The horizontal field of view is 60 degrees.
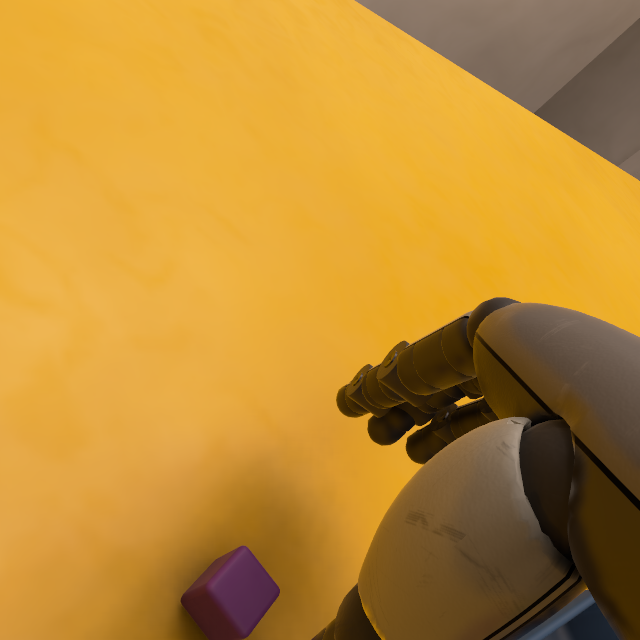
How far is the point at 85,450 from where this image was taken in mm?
165

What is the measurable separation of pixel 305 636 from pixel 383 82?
0.462m

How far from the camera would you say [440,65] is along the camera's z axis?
66.7 centimetres

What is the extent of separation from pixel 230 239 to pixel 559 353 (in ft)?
0.639

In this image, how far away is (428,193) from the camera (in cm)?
43.2

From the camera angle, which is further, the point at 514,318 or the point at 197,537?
the point at 197,537

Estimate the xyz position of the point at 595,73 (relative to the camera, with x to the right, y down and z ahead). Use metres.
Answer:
(1.982, -1.774, 3.996)

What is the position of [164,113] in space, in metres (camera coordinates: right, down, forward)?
(-0.078, -0.103, 0.278)

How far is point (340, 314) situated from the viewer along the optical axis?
0.278m

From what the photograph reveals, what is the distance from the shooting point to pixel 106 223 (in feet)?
0.711

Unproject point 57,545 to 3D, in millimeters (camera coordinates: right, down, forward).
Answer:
(-70, 60, 147)

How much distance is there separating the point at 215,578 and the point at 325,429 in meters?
0.089

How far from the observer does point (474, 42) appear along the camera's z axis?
238.5cm

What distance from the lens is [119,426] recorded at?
0.576 ft

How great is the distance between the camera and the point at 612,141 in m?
3.885

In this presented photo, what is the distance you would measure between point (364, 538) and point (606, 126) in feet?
14.628

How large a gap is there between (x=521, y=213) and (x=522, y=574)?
1.735ft

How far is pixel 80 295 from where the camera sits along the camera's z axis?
19.2cm

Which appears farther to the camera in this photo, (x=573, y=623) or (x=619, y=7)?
(x=619, y=7)

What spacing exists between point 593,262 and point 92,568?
0.605 metres

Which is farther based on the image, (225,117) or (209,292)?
(225,117)

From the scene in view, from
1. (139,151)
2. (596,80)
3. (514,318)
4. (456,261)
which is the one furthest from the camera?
(596,80)

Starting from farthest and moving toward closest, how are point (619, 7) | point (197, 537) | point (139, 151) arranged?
point (619, 7) → point (139, 151) → point (197, 537)
